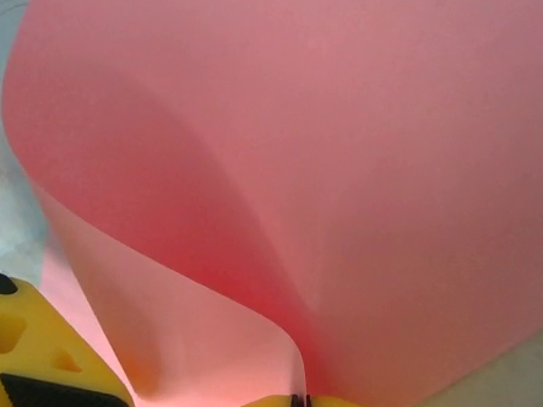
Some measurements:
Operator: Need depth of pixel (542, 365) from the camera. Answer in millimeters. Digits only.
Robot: 65
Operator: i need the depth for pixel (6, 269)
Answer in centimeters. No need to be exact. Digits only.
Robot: 18
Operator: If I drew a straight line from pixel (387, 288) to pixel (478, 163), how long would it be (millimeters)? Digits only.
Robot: 26
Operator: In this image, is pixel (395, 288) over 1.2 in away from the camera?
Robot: yes
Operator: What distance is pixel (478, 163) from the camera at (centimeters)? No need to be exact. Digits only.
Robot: 6
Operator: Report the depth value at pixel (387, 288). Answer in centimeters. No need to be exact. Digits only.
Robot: 8
